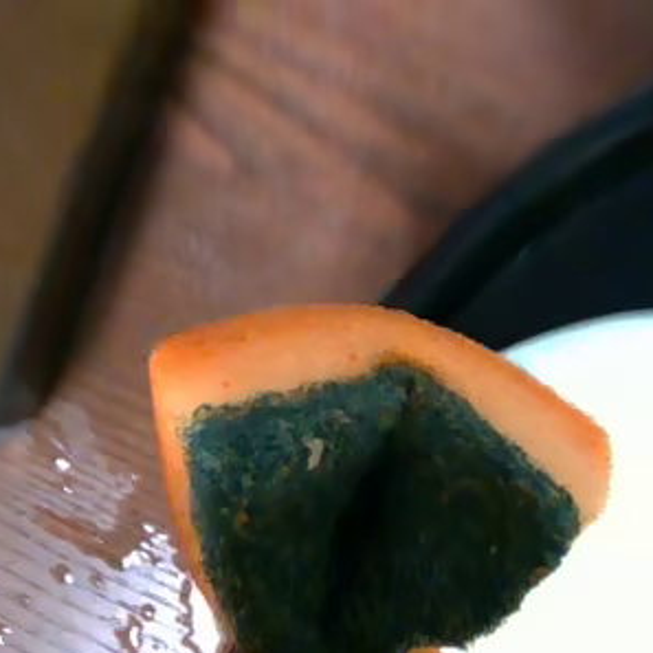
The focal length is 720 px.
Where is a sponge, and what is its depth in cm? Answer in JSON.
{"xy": [388, 473], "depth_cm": 7.1}
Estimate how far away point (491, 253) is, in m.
0.18
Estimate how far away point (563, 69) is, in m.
0.19
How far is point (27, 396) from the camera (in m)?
0.20
